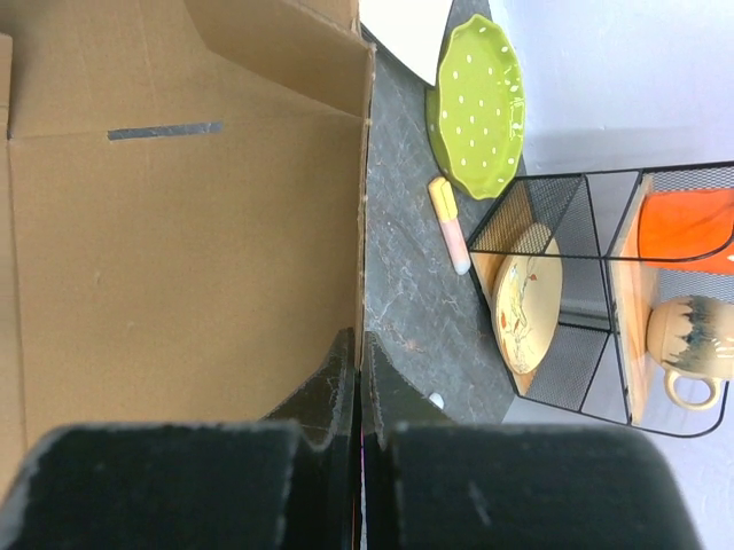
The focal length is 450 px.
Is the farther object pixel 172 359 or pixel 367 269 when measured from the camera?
pixel 367 269

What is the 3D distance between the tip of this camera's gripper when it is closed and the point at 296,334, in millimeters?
31

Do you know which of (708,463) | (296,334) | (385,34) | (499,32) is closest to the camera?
(296,334)

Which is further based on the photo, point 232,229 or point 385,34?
point 385,34

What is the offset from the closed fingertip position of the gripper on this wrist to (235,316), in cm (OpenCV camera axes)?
(-4.7, -0.5, 2.2)

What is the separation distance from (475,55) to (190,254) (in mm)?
439

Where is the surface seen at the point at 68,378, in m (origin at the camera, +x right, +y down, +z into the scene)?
(-0.115, 0.040, 0.172)

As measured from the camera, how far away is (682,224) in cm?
44.3

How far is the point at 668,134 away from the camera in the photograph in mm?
531

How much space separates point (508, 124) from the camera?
559 millimetres

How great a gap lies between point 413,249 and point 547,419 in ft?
1.247

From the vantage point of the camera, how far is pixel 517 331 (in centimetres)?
61.4

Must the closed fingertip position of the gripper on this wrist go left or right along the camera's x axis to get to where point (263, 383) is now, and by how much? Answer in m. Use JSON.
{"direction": "left", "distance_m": 0.036}

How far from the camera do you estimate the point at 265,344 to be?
169 mm

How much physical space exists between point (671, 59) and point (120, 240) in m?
0.570

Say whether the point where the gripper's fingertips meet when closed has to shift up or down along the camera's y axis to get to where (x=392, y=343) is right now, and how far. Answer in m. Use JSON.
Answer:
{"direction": "down", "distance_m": 0.047}

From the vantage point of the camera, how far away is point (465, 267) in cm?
51.7

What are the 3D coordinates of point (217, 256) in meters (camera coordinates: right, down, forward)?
(-0.057, -0.008, 0.174)

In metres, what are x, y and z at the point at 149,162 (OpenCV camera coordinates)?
(-0.089, -0.047, 0.185)

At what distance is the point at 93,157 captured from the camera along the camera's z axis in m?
0.189

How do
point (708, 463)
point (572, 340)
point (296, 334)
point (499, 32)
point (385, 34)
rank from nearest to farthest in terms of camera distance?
point (296, 334) < point (385, 34) < point (499, 32) < point (708, 463) < point (572, 340)

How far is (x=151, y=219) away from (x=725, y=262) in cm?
50.3

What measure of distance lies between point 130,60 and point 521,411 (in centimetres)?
67.2

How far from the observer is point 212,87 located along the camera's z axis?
180mm

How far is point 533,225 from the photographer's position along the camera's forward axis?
57.5cm

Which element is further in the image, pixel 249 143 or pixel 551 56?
pixel 551 56

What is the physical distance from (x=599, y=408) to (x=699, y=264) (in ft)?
0.876
